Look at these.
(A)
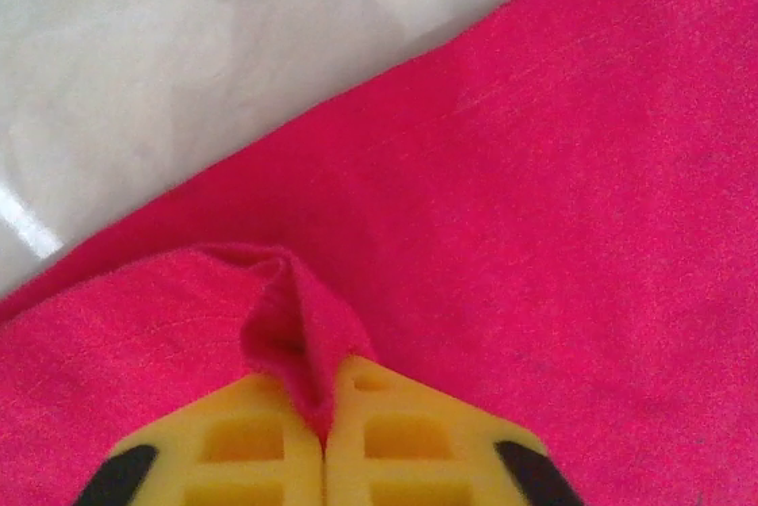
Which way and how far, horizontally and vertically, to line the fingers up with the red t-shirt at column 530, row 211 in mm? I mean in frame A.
48 mm to the right, then 13 mm up.
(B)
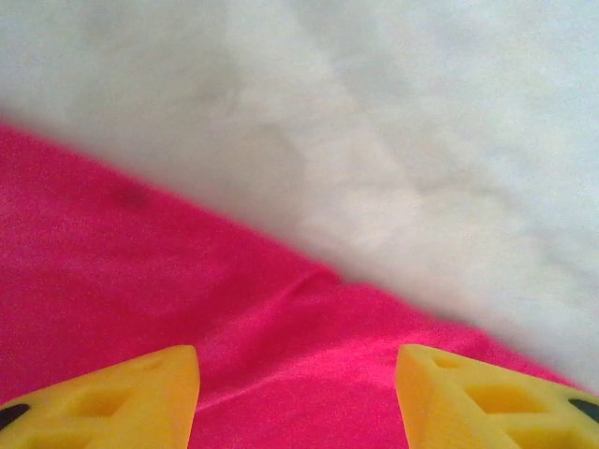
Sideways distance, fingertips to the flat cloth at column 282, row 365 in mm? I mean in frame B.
5 mm to the left.
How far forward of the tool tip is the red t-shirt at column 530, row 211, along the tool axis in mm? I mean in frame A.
Roughly 39 mm.
